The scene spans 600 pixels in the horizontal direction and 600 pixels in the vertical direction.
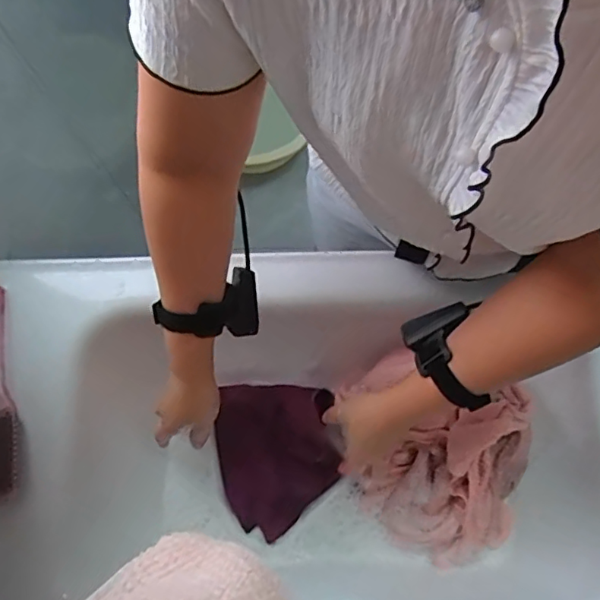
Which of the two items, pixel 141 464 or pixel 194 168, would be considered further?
pixel 141 464

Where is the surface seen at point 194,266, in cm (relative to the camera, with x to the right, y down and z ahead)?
(-9.3, -2.9, 47.6)

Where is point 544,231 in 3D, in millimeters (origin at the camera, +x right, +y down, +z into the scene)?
(143, -40, 317)

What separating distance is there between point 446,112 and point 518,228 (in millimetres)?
85

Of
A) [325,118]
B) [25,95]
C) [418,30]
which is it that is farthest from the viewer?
[25,95]

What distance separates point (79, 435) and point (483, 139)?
20.47 inches

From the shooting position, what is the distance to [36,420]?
1.884ft

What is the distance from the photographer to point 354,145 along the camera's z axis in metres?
0.341

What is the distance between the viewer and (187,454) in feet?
2.278

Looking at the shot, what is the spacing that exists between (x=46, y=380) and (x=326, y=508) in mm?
370

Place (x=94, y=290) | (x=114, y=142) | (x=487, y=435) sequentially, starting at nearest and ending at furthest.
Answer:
1. (x=487, y=435)
2. (x=94, y=290)
3. (x=114, y=142)

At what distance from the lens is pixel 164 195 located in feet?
1.430

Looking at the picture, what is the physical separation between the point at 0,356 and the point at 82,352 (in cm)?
8.4

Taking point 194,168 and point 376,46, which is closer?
point 376,46

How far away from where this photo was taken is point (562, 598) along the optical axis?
0.574 meters

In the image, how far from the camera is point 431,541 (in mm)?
655

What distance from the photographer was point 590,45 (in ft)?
0.702

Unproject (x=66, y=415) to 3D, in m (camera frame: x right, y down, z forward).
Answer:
(-0.255, 0.126, 0.589)

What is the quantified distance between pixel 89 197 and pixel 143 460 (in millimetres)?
578

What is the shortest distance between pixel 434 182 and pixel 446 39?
0.104 m

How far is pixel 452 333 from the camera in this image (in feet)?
1.663

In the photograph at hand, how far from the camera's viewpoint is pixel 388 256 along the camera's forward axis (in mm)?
624

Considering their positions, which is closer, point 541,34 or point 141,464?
point 541,34
